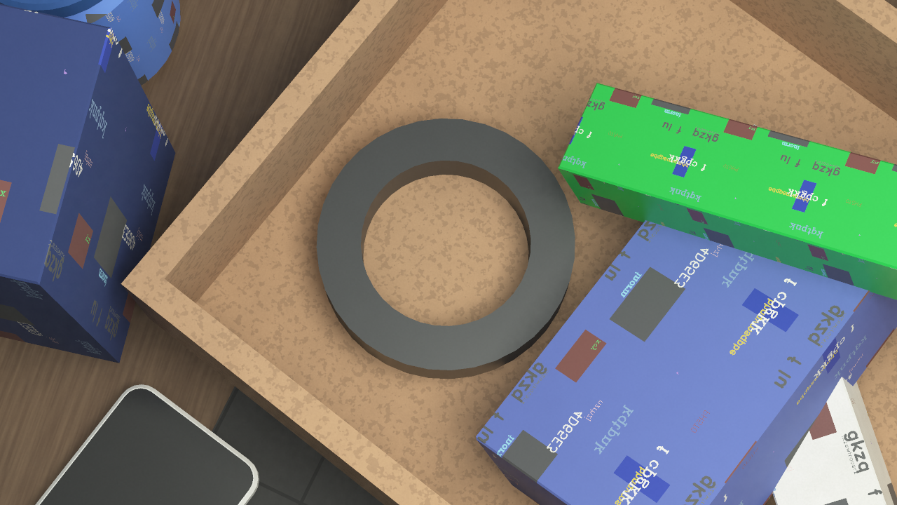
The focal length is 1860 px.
**Give me the depth of the spot at pixel [45, 137].**
69.3 cm

**Where along the depth axis is the spot at pixel [565, 464], counting from the camera?**
76.3 cm

**What's the camera depth reading for the spot at pixel [591, 458]?**
76.1 cm

**Estimate the distance from the camera to the spot at pixel [846, 34].**
82.9 cm

**How far is the spot at pixel [45, 137] to the spot at pixel [591, 458]?**
25.3 cm

**Distance from the spot at pixel [546, 247] to the spot at pixel [846, 34]?**
16.3 cm

